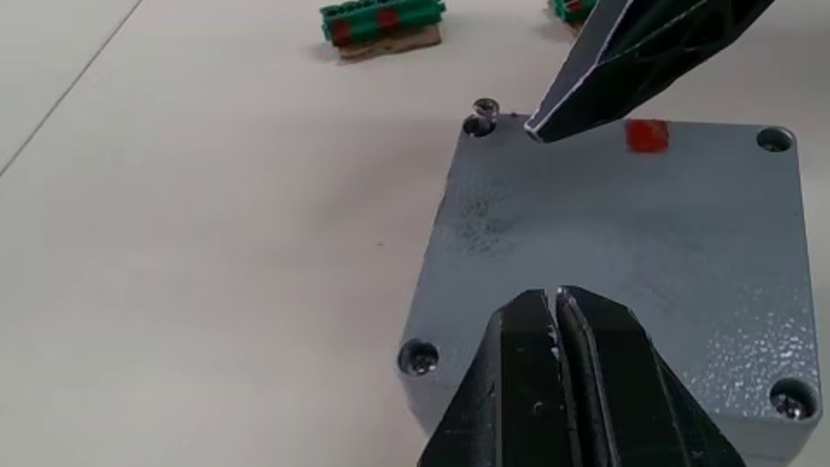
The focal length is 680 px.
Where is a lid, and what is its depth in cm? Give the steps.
Pixel: (626, 248)
Endpoints: (424, 252), (815, 315)
Size in pixels = √((815 - 424)² + (315 - 252)²) = 396 px
Actual size ≈ 7.8 cm
Depth = focal length × actual size / size in pixels = 680 × 7.8 / 396 = 13.4 cm
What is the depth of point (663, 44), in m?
0.130
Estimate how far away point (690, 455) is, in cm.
6.3
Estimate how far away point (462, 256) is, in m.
0.143
